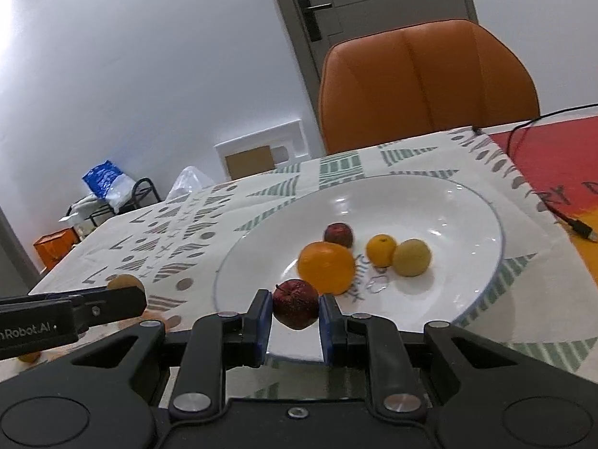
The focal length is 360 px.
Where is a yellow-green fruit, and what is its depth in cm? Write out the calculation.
Pixel: (412, 258)
Edges: (408, 277), (415, 238)
Apparent size = √((415 − 408)² + (277 − 238)²) = 40 px
Actual size ≈ 2.8 cm
Distance from the camera = focal length × actual size ÷ apparent size = 360 × 2.8 ÷ 40 = 25.2 cm
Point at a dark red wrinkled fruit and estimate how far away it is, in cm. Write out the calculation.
Pixel: (295, 303)
Edges: (295, 279), (295, 330)
Apparent size = 330 − 279 = 51 px
Actual size ≈ 2.0 cm
Distance from the camera = focal length × actual size ÷ apparent size = 360 × 2.0 ÷ 51 = 14.1 cm
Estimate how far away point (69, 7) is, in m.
1.525
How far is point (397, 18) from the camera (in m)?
1.432
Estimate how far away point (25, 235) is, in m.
2.263
